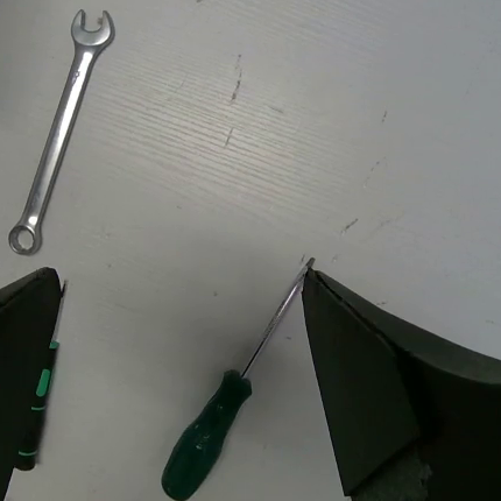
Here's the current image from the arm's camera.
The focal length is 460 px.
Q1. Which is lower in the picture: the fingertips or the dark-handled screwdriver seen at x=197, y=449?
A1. The dark-handled screwdriver seen at x=197, y=449 is lower in the picture.

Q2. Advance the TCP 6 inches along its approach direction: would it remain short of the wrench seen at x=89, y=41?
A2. yes

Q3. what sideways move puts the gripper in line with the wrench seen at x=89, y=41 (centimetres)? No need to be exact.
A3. About 8 centimetres to the left.

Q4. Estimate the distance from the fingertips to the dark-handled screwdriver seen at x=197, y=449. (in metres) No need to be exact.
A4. About 0.22 metres straight-line.

